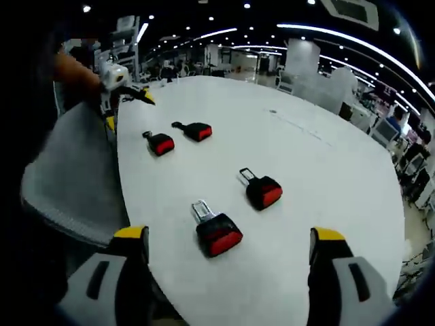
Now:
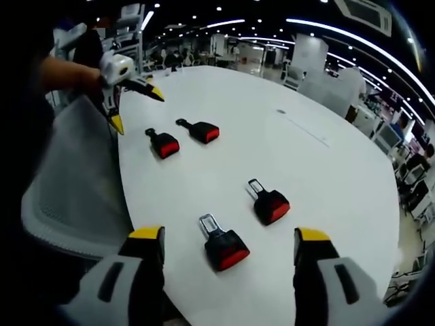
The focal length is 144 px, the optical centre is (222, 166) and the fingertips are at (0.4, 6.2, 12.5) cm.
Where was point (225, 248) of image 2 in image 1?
[217, 232]
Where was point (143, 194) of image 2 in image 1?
[139, 187]
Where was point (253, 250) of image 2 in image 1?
[246, 234]
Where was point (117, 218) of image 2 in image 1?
[114, 208]
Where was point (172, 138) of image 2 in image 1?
[167, 137]
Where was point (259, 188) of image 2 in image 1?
[250, 176]
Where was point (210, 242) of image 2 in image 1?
[201, 226]
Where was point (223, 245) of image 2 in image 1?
[215, 229]
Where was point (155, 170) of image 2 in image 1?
[152, 165]
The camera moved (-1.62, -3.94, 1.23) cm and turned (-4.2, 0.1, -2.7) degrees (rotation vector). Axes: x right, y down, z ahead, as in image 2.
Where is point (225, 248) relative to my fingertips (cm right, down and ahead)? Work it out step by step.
In image 1: (217, 232)
Lens distortion: too large to triangulate
Depth by eye: about 16.5 cm
Right of the camera: about 0.4 cm
Down from the camera: about 10.6 cm
From the fingertips = (right, down, depth) - fingertips = (0.4, 10.6, 16.5) - (0.4, 6.2, 12.5) = (0.0, 4.4, 4.0) cm
Between the fingers? no
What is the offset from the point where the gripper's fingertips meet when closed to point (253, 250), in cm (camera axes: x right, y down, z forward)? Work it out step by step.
In image 1: (246, 234)
Lens distortion: too large to triangulate
Depth by eye: about 18.7 cm
Right of the camera: about 4.7 cm
Down from the camera: about 12.7 cm
From the fingertips = (right, down, depth) - fingertips = (4.7, 12.7, 18.7) - (0.4, 6.2, 12.5) = (4.3, 6.5, 6.2) cm
Between the fingers? no
